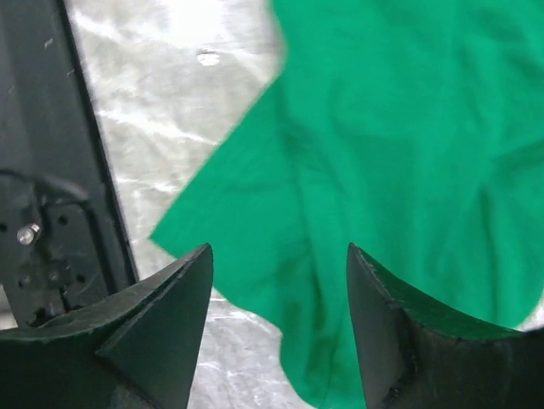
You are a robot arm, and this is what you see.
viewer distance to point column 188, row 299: 5 inches.
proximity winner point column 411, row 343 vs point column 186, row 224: Point column 411, row 343.
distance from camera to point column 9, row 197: 9 inches.
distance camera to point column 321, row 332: 10 inches.
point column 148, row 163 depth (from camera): 9 inches.
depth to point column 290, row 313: 10 inches.
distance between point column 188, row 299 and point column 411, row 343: 3 inches.
